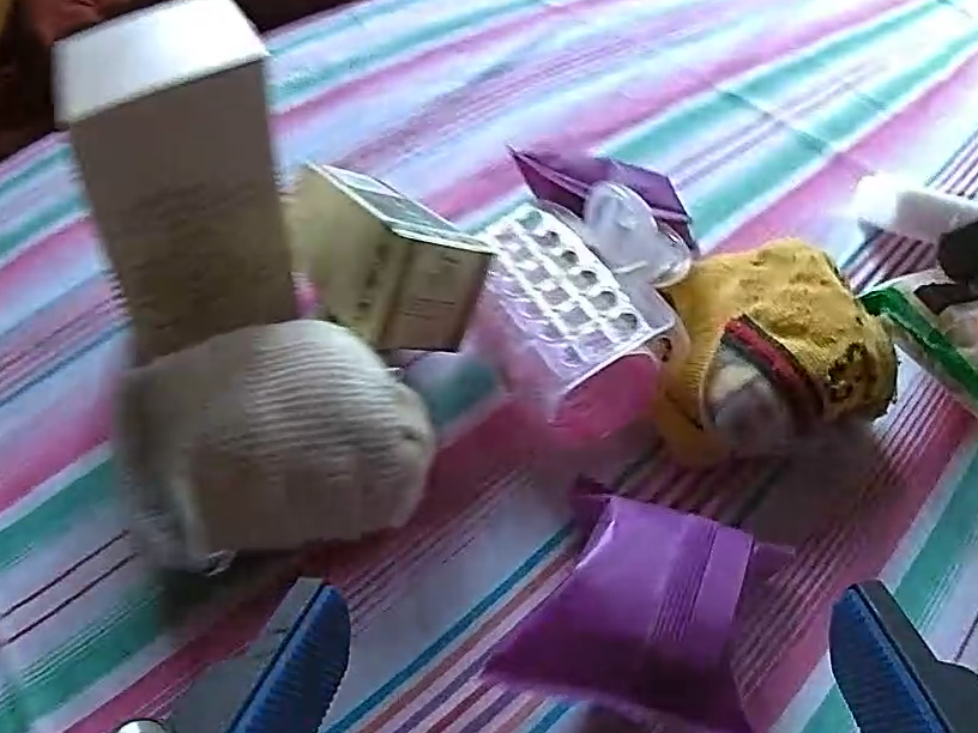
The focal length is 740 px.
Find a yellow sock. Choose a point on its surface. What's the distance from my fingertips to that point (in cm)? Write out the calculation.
Where the fingertips would meet: pixel (585, 580), depth ≈ 13.1 cm
Yellow sock: pixel (784, 340), depth ≈ 18.1 cm
Ahead = object depth − fingertip depth = 18.1 − 13.1 = 5.0 cm
Right of the fingertips ≈ 5.0 cm
Down from the fingertips ≈ -4.7 cm
Total distance = √(ahead² + right² + down²) = √(5.0² + 5.0² + (-4.7)²) = 8.5 cm
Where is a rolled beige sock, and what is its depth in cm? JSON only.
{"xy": [269, 436], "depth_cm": 15.1}
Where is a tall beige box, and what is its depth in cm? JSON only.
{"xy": [173, 173], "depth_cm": 14.9}
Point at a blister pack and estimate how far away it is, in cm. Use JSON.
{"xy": [568, 292], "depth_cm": 18.8}
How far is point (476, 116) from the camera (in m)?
0.296
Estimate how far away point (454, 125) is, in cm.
29.0
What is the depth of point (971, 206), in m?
0.231
